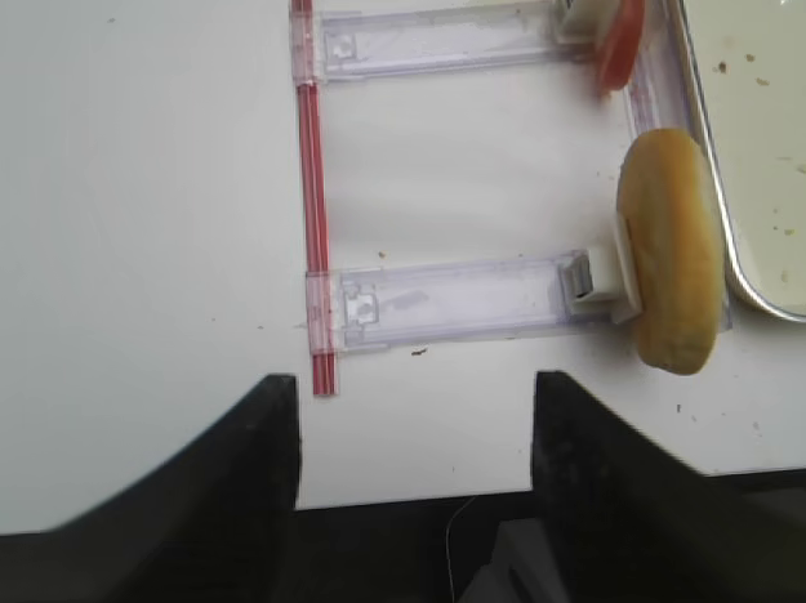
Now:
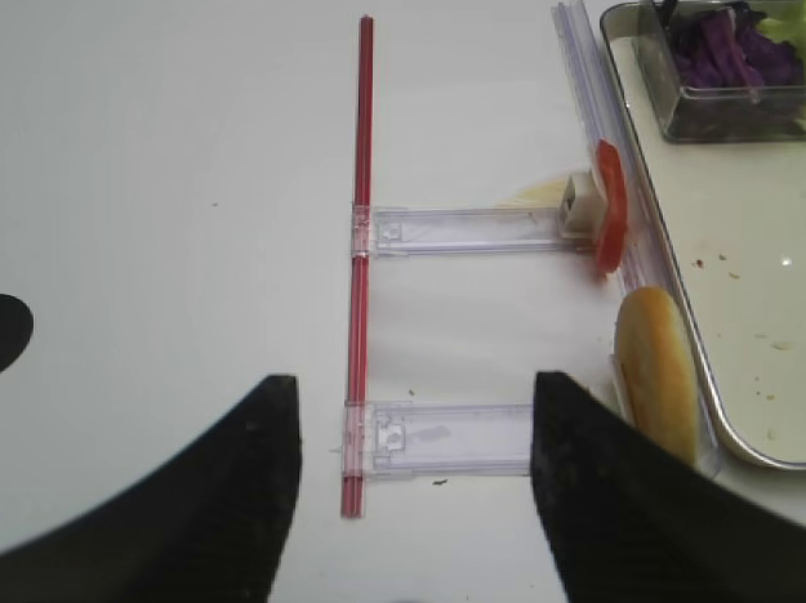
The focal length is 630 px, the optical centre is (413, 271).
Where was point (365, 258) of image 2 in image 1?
[313, 86]
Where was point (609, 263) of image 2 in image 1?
[616, 80]
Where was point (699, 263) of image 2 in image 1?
[722, 67]
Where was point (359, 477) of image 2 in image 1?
[329, 354]
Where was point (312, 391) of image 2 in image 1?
[268, 261]
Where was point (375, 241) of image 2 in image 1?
[323, 62]
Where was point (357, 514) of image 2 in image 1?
[331, 393]
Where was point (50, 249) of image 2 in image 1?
out of view
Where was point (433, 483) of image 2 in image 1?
[412, 354]
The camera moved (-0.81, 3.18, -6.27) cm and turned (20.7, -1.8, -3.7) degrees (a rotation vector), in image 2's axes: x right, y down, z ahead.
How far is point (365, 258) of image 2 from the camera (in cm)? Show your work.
Same point in image 1: (313, 86)
Lens distortion: small
With the camera's turn undone = (313, 86) rotated by (-20.7, 1.8, 3.7) degrees = (341, 314)
Disparity in y = 314 - 258 = 56 px
Pixels from centre = 314 - 271 = 43 px
Depth = (focal length * move down - pixels from centre * move ahead) / disparity = (630 * 3.18 - 43 * (-6.27)) / 56 = (2003.4 - (-269.61)) / 56 = 2273.01 / 56 = 40.6 cm
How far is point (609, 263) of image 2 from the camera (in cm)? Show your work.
Same point in image 1: (616, 80)
Lens distortion: small
With the camera's turn undone = (616, 80) rotated by (-20.7, 1.8, 3.7) degrees = (634, 326)
Disparity in y = 326 - 263 = 63 px
Pixels from centre = 326 - 271 = 55 px
Depth = (focal length * move down - pixels from centre * move ahead) / disparity = (630 * 3.18 - 55 * (-6.27)) / 63 = (2003.4 - (-344.85)) / 63 = 2348.25 / 63 = 37.3 cm
